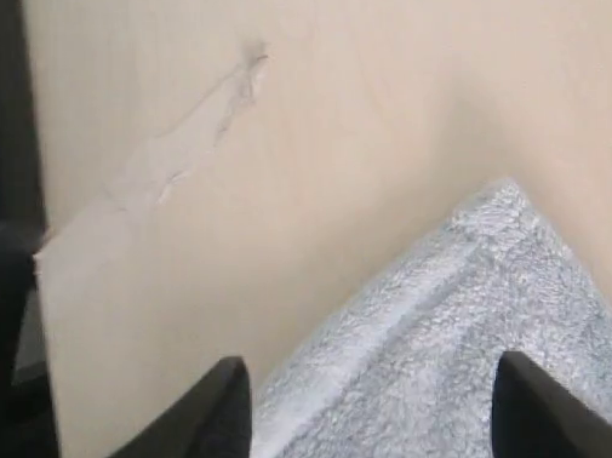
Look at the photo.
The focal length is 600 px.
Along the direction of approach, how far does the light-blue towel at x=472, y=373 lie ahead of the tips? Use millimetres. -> Roughly 54 millimetres.
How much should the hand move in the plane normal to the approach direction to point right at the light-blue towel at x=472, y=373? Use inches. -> Right by 1.2 inches; down by 1.1 inches.
